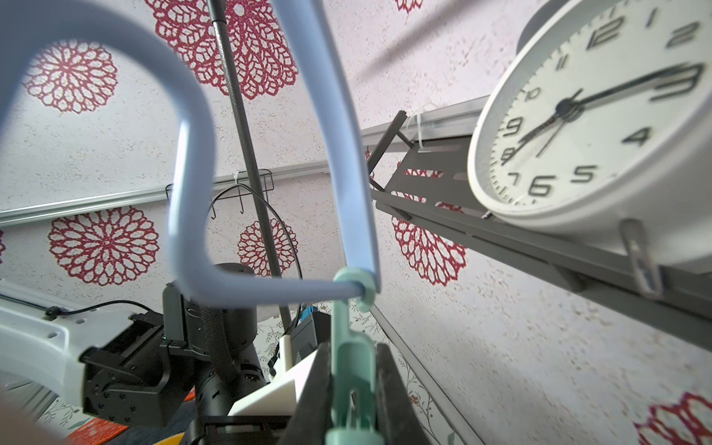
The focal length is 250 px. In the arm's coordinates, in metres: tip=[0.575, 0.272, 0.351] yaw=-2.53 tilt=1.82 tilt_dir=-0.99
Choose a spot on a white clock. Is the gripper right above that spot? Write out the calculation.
White clock: pixel (596, 115)
Spot straight below the gripper: (354, 359)
Error right in the picture ≈ 0.104 m
Error up in the picture ≈ 0.021 m
Picture right, in the arm's axes = (cos(yaw), sin(yaw)) = (cos(-2.53), sin(-2.53)) = (-0.819, -0.574)
Picture up, in the arm's axes = (-sin(yaw), cos(yaw)) = (0.574, -0.819)
Move = error right × picture right + error up × picture up = 0.104 × (-0.819, -0.574) + 0.021 × (0.574, -0.819) = (-0.073, -0.077) m
Target = tip + move = (0.575, 0.272) + (-0.073, -0.077) = (0.502, 0.195) m
Distance to move = √((-0.073)² + (-0.077)²) = 0.106 m
Lined up (within 0.02 m)? 0.106 ≥ 0.02, so no
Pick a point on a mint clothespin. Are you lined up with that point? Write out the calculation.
Mint clothespin: pixel (353, 369)
Spot straight below the gripper: (354, 359)
Error right in the picture ≈ 0.001 m
Error up in the picture ≈ -0.016 m
Picture right, in the arm's axes = (cos(yaw), sin(yaw)) = (cos(-2.53), sin(-2.53)) = (-0.819, -0.574)
Picture up, in the arm's axes = (-sin(yaw), cos(yaw)) = (0.574, -0.819)
Move = error right × picture right + error up × picture up = 0.001 × (-0.819, -0.574) + (-0.016) × (0.574, -0.819) = (-0.010, 0.013) m
Target = tip + move = (0.575, 0.272) + (-0.010, 0.013) = (0.565, 0.285) m
Distance to move = √((-0.010)² + 0.013²) = 0.016 m
Lined up (within 0.02 m)? 0.016 < 0.02, so yes
